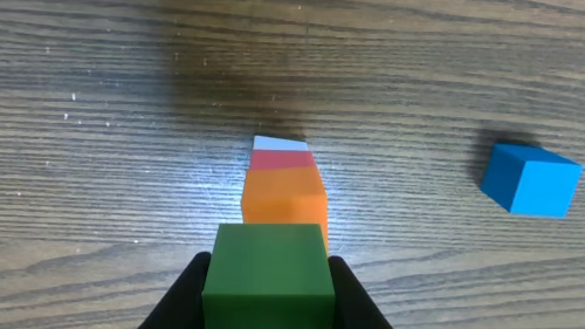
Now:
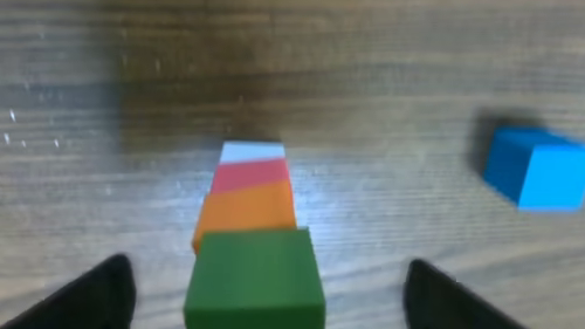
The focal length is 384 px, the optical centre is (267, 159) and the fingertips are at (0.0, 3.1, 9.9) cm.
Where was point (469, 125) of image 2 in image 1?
[472, 139]
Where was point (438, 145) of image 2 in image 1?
[442, 155]
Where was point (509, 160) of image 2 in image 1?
[504, 171]
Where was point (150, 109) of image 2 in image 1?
[193, 100]
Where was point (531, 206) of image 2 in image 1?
[522, 214]
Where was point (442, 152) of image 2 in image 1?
[446, 162]
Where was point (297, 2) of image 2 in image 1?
[330, 18]
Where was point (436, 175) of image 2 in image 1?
[439, 181]
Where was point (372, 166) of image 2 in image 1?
[383, 168]
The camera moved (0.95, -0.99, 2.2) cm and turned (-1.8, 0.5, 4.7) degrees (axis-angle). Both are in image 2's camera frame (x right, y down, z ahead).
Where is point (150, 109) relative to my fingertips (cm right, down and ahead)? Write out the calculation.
Same point in image 1: (193, 100)
Lens distortion: small
With the camera's turn undone = (193, 100) rotated by (1.8, -0.5, -4.7) degrees = (184, 94)
Shift in x = 184 - 150 = 34 px
Pixels from centre = 184 - 267 = -83 px
Depth = (focal length × move right - pixels from centre × move ahead) / shift = (384 × 0.95 - (-83) × 2.2) / 34 = (364.8 - (-182.6)) / 34 = 547.4 / 34 = 16.1 cm
Right of the camera = (x - centre x) × depth / focal length = (150 - 267) × 16.1 / 384 = -4.9 cm
Down from the camera = (y - centre y) × depth / focal length = (109 - 159) × 16.1 / 384 = -2.1 cm
From the fingertips = (right, down, depth) - fingertips = (-4.9, -2.1, 16.1) - (0.0, 3.1, 9.9) = (-4.9, -5.2, 6.2) cm
Between the fingers? no
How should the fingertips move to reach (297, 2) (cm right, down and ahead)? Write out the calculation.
Same point in image 1: (330, 18)
Lens distortion: small
With the camera's turn undone = (330, 18) rotated by (1.8, -0.5, -4.7) degrees = (315, 0)
Shift in x = 315 - 297 = 18 px
Pixels from centre = 315 - 267 = 48 px
Depth = (focal length × move right - pixels from centre × move ahead) / shift = (384 × 0.95 - 48 × 2.2) / 18 = (364.8 - 105.6) / 18 = 259.2 / 18 = 14.4 cm
Right of the camera = (x - centre x) × depth / focal length = (297 - 267) × 14.4 / 384 = 1.1 cm
Down from the camera = (y - centre y) × depth / focal length = (2 - 159) × 14.4 / 384 = -5.9 cm
From the fingertips = (right, down, depth) - fingertips = (1.1, -5.9, 14.4) - (0.0, 3.1, 9.9) = (1.1, -9.0, 4.5) cm
Between the fingers? no
